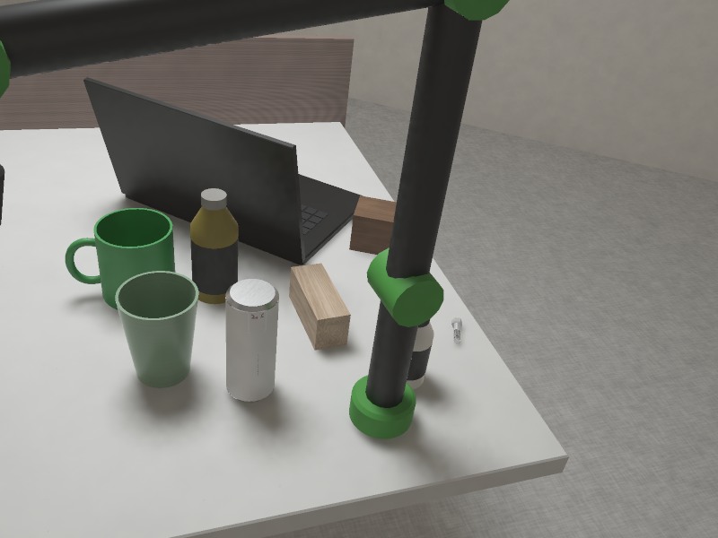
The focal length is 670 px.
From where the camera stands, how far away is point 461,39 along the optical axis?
0.479 meters

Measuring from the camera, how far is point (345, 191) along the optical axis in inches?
43.84

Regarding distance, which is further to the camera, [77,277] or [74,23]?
[77,277]

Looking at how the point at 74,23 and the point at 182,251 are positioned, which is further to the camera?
the point at 182,251

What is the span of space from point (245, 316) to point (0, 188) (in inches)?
10.70

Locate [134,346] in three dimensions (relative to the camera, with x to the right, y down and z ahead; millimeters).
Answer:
(-233, 81, 696)

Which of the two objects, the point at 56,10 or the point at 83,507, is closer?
the point at 56,10

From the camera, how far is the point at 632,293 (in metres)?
2.359

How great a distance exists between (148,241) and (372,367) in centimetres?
36.9

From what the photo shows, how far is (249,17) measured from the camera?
42.1 centimetres

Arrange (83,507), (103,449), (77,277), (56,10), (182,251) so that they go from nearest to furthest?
(56,10) < (83,507) < (103,449) < (77,277) < (182,251)

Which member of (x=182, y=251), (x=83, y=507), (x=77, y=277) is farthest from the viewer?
(x=182, y=251)

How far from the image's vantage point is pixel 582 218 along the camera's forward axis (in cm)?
276.7

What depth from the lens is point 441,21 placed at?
18.71 inches

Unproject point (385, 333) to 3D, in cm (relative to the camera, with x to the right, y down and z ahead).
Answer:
(2.5, 6.2, 64.4)

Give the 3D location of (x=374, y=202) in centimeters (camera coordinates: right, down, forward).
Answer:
(2.3, -9.9, 99.8)

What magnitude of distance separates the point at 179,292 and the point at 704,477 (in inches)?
60.86

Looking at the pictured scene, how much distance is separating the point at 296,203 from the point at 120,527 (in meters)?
0.430

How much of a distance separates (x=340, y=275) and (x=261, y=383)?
0.263 metres

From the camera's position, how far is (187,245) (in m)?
0.958

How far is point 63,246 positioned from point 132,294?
0.892ft

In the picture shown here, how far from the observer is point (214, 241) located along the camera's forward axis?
2.637ft

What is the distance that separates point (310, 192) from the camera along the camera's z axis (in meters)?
1.098
